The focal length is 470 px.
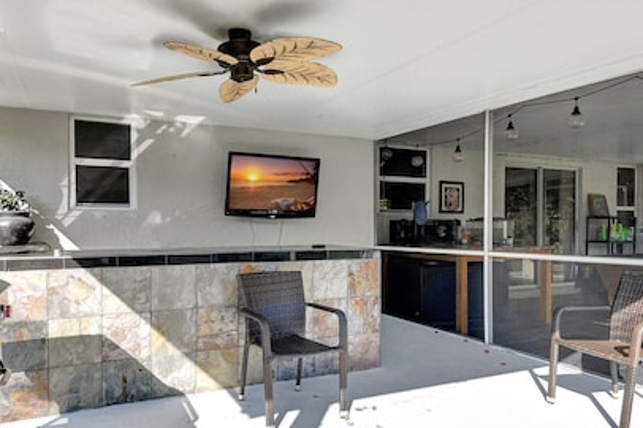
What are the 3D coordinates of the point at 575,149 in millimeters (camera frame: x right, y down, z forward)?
(3588, -911, 7266)

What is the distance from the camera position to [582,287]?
4.30m

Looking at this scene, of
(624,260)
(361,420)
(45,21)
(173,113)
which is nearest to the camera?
(45,21)

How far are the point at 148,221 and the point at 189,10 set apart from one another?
290 cm

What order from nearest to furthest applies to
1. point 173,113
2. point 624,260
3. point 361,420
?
point 361,420 → point 624,260 → point 173,113

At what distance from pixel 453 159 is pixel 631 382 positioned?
462 centimetres

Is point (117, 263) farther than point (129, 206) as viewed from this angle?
No

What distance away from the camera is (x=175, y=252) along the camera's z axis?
3.20 metres

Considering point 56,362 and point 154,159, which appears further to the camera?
point 154,159

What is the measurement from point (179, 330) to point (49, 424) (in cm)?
94

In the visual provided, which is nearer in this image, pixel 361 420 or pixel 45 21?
pixel 45 21

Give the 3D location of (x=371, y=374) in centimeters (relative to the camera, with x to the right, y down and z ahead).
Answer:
(37, 127, 374)

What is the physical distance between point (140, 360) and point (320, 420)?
1.24m

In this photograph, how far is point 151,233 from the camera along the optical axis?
484 centimetres

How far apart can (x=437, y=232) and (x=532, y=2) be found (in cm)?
425

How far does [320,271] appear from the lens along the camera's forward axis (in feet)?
11.9

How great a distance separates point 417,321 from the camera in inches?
228

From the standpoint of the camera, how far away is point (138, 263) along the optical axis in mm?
2985

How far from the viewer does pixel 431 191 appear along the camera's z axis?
7.02 m

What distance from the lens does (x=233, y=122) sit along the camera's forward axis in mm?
5130

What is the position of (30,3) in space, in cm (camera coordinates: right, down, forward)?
(-148, -107, 224)

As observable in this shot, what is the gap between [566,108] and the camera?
5.28 metres

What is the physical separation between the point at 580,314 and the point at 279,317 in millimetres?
2729
